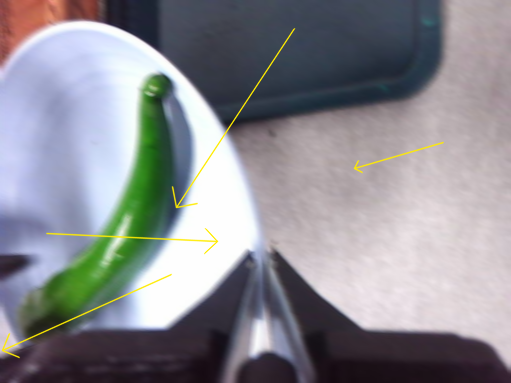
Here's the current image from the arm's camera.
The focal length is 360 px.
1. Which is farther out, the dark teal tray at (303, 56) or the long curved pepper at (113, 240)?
dark teal tray
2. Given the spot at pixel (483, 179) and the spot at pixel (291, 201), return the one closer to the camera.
spot at pixel (483, 179)
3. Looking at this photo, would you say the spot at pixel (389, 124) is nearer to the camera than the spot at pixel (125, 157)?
No.
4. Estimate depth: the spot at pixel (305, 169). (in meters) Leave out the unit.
0.243
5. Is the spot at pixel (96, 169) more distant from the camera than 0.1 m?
Yes.
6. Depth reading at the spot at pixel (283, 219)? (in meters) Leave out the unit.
0.252
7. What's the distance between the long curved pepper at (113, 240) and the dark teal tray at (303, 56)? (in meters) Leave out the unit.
0.166
